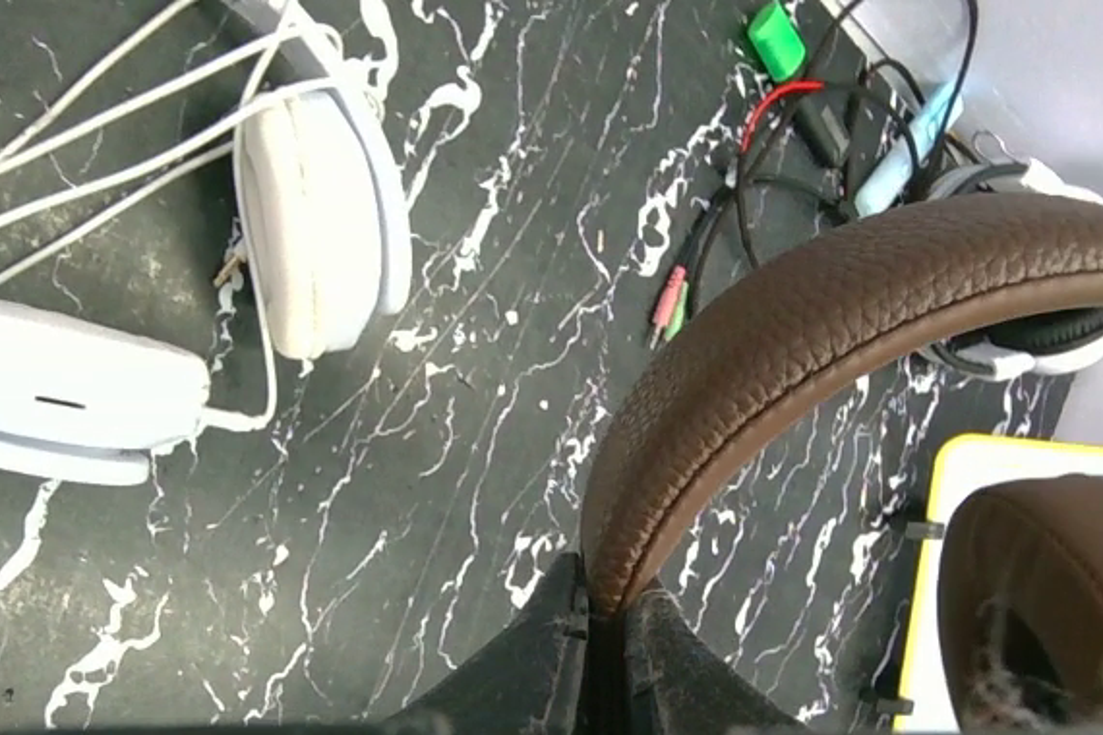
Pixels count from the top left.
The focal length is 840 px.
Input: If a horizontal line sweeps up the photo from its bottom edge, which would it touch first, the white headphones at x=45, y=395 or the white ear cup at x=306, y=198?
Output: the white headphones
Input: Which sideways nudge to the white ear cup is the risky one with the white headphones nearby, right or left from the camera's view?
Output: left
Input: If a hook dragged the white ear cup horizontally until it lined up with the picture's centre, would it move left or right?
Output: right
